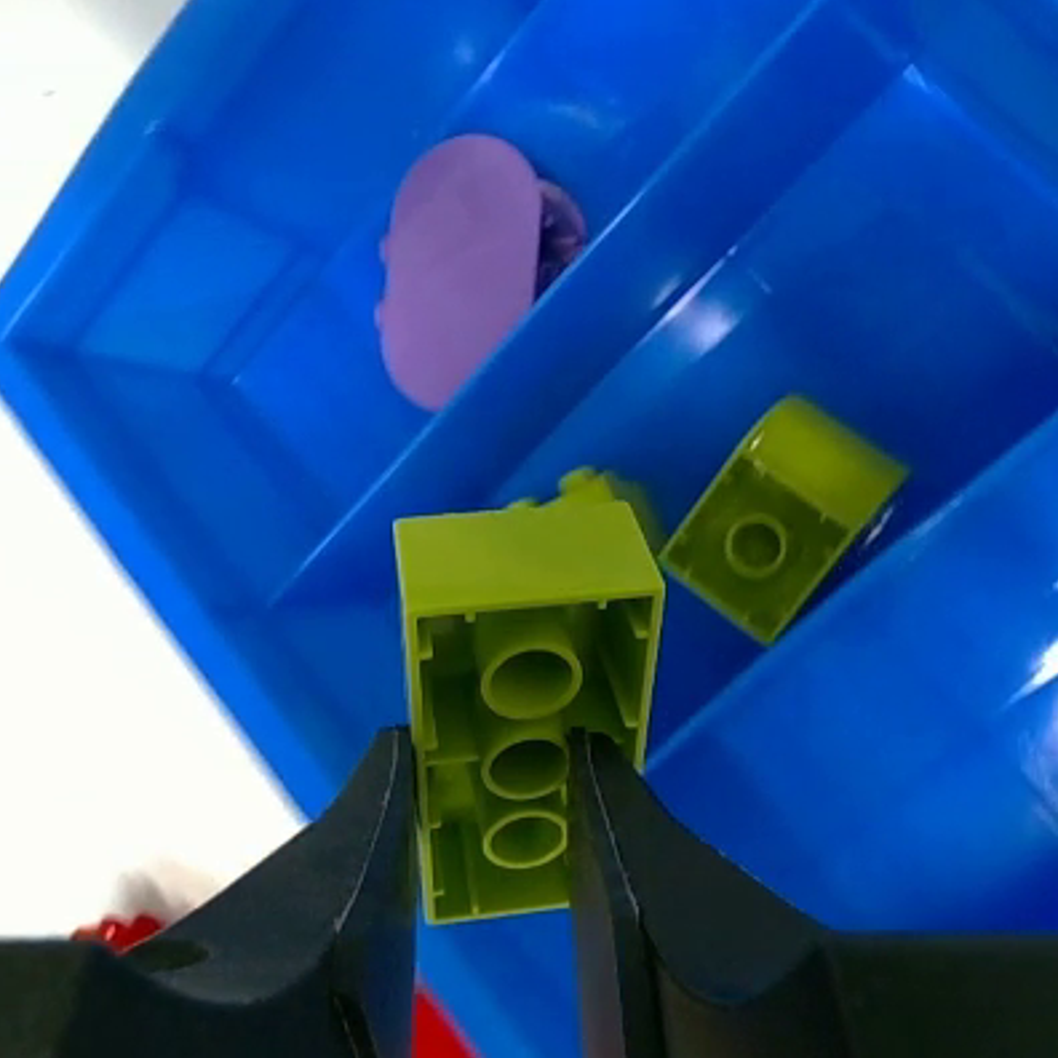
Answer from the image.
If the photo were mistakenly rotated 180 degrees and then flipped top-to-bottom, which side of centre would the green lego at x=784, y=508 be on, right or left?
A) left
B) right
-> A)
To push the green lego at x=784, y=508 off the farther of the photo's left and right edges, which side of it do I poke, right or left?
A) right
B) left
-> A)
